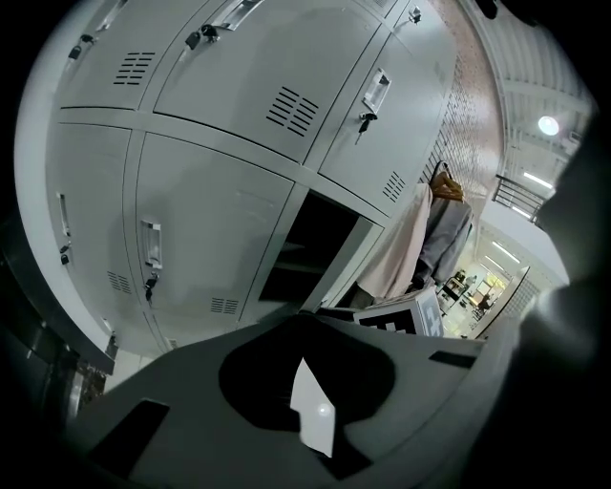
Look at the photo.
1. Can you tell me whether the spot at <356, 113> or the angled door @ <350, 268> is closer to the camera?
spot at <356, 113>
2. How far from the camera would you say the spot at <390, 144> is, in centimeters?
25.6
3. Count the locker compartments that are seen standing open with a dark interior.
There is one open locker compartment.
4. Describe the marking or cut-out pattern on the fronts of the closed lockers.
The closed lockers have groups of short parallel vent slots cut into them.
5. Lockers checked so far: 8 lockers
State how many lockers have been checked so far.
So far, 8 lockers have been checked.
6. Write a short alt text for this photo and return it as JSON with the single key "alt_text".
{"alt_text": "Fisheye view of grey metal lockers with keys in their locks, with garments hanging nearby and a bright room in the background"}
